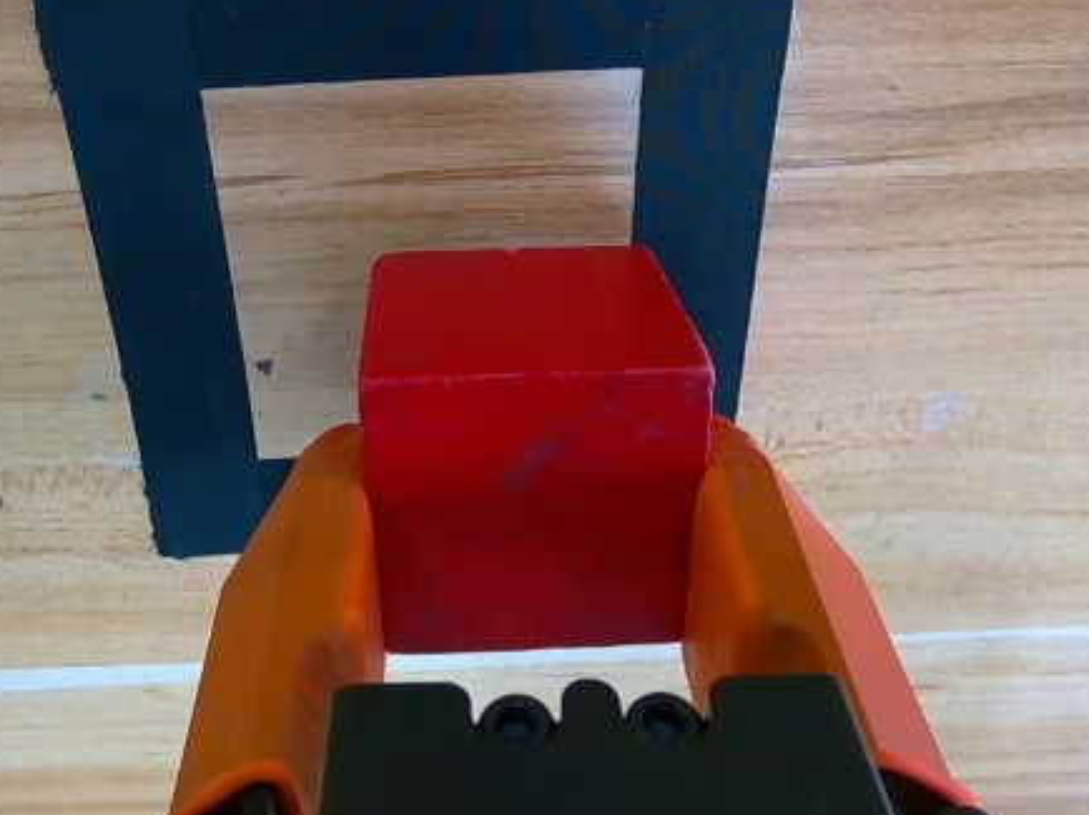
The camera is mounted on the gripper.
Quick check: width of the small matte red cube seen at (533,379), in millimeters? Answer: ~39 mm
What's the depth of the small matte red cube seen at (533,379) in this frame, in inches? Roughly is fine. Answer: ~4 in
